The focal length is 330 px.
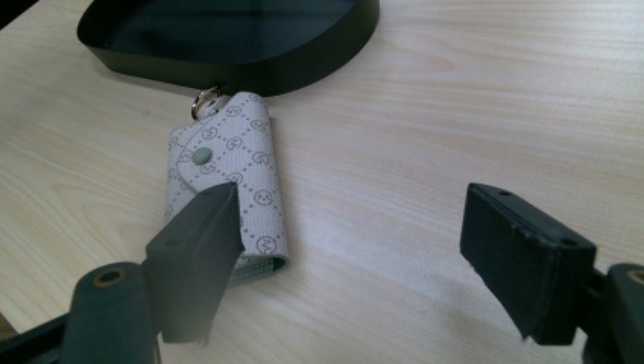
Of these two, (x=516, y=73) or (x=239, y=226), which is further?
(x=516, y=73)

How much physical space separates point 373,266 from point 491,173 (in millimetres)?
71

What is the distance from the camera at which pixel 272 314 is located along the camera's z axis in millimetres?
147

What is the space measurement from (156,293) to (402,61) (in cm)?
19.3

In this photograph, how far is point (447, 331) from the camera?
0.126 meters

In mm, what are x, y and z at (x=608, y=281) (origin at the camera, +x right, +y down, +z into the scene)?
(54, 19, 62)

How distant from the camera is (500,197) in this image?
0.279ft

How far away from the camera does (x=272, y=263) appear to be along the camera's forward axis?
0.155 metres

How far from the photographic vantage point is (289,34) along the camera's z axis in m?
0.253

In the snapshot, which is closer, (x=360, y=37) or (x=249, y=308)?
(x=249, y=308)

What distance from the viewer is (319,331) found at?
0.138 meters

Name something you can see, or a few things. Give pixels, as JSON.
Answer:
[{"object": "patterned key pouch", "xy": [231, 177]}]

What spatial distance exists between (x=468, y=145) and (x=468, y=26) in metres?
0.094

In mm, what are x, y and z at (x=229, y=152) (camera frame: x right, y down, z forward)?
(-47, -15, 171)

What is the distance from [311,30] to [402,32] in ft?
0.226

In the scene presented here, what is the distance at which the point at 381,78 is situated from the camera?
206 millimetres

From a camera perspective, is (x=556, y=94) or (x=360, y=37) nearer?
(x=556, y=94)

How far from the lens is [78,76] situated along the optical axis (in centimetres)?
32.0
